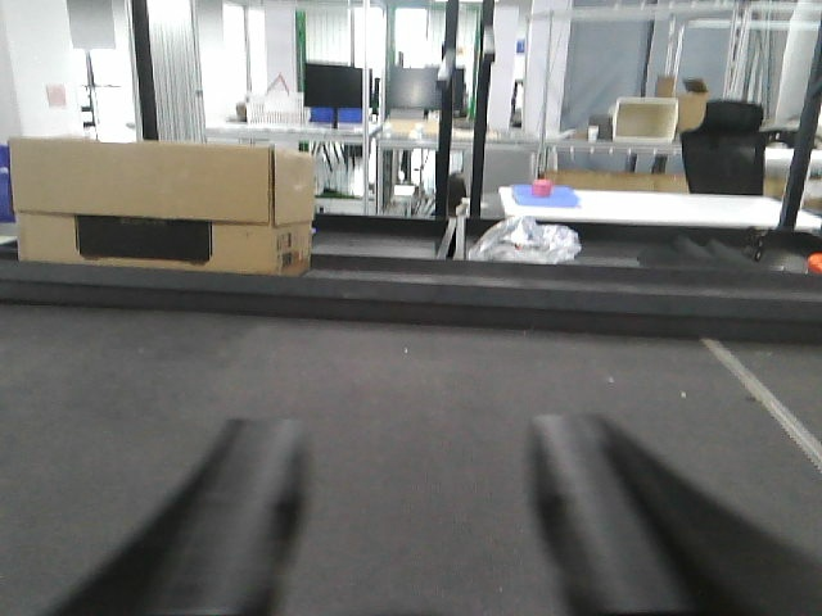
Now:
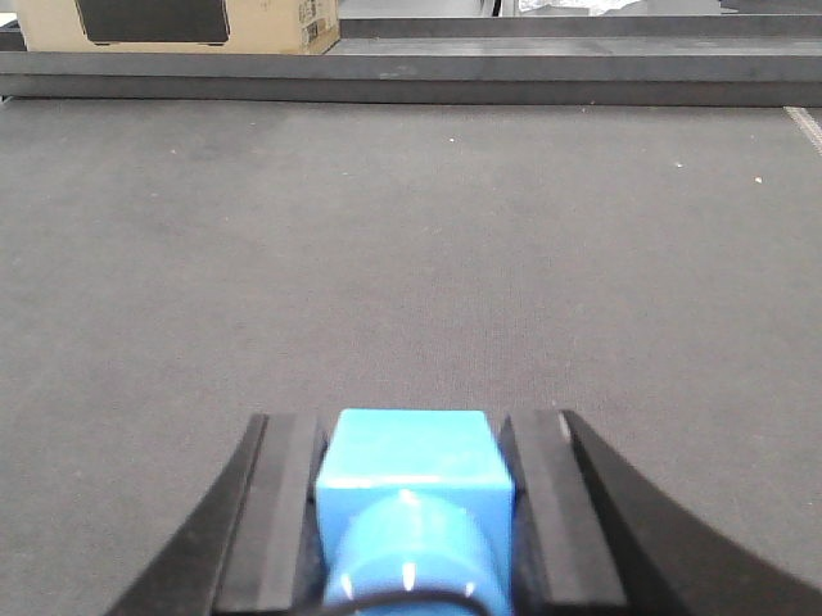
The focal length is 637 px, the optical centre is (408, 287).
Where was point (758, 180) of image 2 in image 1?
[682, 394]
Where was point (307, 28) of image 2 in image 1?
[282, 256]
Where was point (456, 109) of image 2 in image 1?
[411, 327]
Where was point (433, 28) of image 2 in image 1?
[393, 265]
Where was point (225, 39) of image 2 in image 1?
[207, 259]
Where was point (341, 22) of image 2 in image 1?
[312, 256]
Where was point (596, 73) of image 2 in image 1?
[534, 302]
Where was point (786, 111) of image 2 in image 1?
[702, 341]
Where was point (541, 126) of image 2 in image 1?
[487, 344]
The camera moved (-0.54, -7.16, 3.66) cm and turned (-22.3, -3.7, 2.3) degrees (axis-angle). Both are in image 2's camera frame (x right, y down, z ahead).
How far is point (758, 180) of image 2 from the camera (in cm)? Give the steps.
Match in image 1: (682, 394)
Lens distortion: small
Without the rotation = (682, 394) rotated by (22.3, 3.7, -2.3) degrees = (736, 129)
Shift in y = 129 − 180 = -51 px
Pixels from centre = 129 − 287 = -158 px
Depth = (focal length × move down − pixels from centre × move ahead) ÷ shift = (637 × (-7.16) − (-158) × 3.66) ÷ (-51) = (-4560.92 − (-578.28)) ÷ (-51) = -3982.64 ÷ (-51) = 78.1 cm
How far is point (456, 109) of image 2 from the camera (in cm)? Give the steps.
Match in image 1: (411, 327)
Lens distortion: small
Without the rotation = (411, 327) rotated by (22.3, 3.7, -2.3) degrees = (450, 70)
Shift in y = 70 − 109 = -39 px
Pixels from centre = 70 − 287 = -217 px
Depth = (focal length × move down − pixels from centre × move ahead) ÷ shift = (637 × (-7.16) − (-217) × 3.66) ÷ (-39) = (-4560.92 − (-794.22)) ÷ (-39) = -3766.7 ÷ (-39) = 96.6 cm
